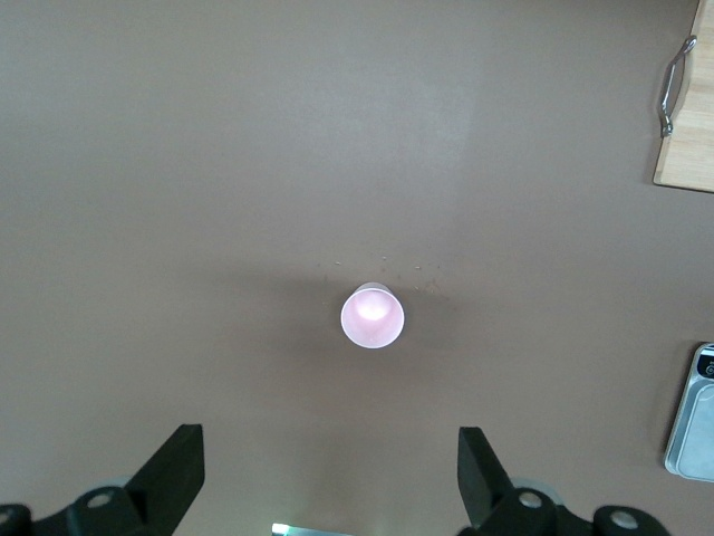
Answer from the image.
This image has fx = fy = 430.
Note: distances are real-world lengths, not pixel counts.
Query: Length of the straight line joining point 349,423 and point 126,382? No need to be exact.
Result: Roughly 34 centimetres.
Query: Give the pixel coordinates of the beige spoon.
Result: No beige spoon in this image.
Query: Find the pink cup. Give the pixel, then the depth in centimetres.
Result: 372,317, 61 centimetres
